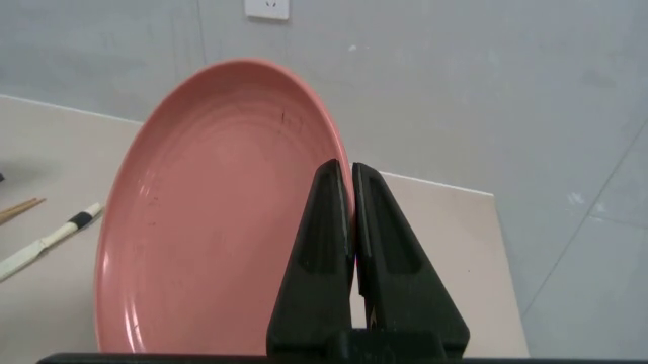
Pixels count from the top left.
1. Which is farther away in this picture, the point at column 69, row 95 or the point at column 292, row 169?
The point at column 69, row 95
2. Determine whether the point at column 277, row 263 is located at a distance greater than 10 cm from the camera.
Yep
3. Tell me the distance from the camera to the point at column 557, row 44. Roughly is fine.
49 cm
4. What's the distance to the point at column 529, row 129 from the camera position? Roughly is fine.
56 cm
5. Which sits further from the lens, the point at column 399, row 43 or the point at column 219, row 229?
The point at column 399, row 43
